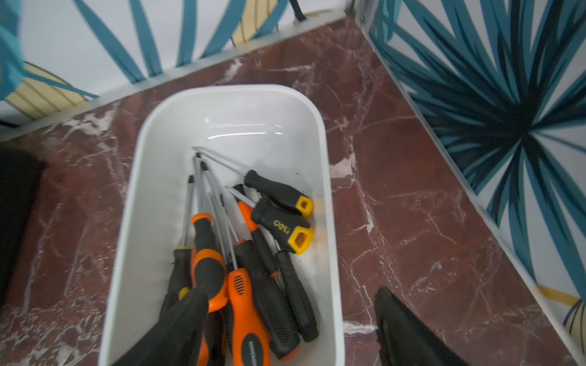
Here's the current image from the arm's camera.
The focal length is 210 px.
Seen from the camera, the screwdrivers seen at (247, 285) lies at a depth of 17.5 cm.
The distance of the screwdrivers seen at (247, 285) from the point at (275, 243) is about 4.9 cm.
The direct distance between the point at (407, 136) and the point at (497, 15) works out to 12.0 cm.
